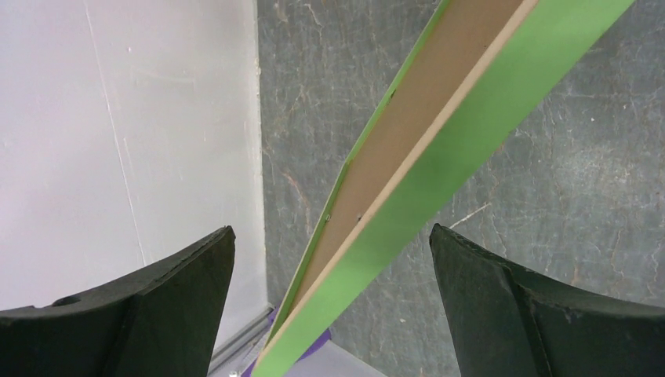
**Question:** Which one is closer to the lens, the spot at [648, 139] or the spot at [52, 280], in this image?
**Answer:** the spot at [648, 139]

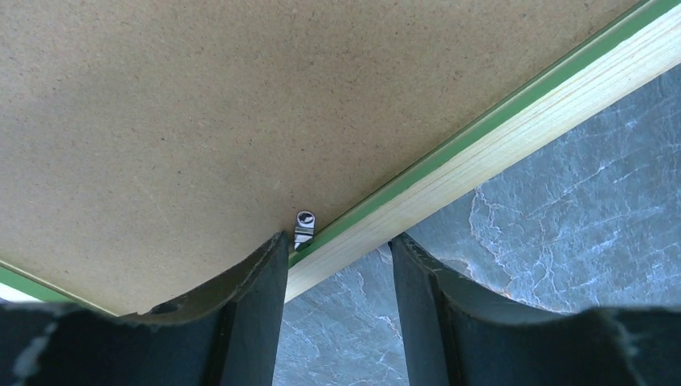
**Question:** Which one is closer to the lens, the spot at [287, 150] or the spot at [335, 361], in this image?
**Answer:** the spot at [287, 150]

